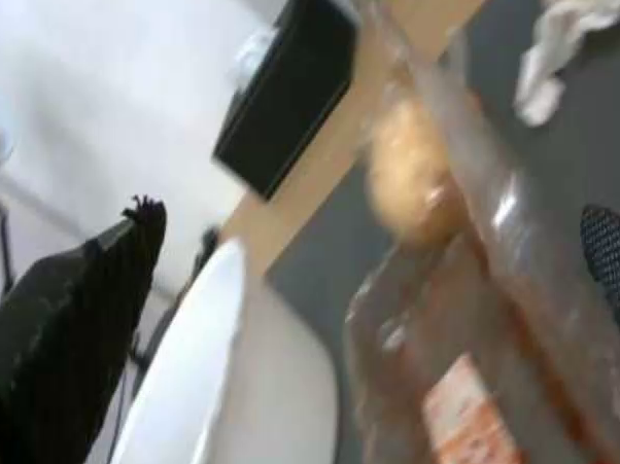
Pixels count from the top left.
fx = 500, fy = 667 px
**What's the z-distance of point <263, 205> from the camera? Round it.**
78 centimeters

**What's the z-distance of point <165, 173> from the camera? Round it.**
93 centimeters

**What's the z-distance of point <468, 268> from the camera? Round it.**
28 centimeters

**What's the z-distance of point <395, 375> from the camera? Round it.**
30 centimeters

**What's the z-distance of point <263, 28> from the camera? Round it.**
77 centimeters

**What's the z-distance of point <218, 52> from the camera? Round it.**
79 centimeters

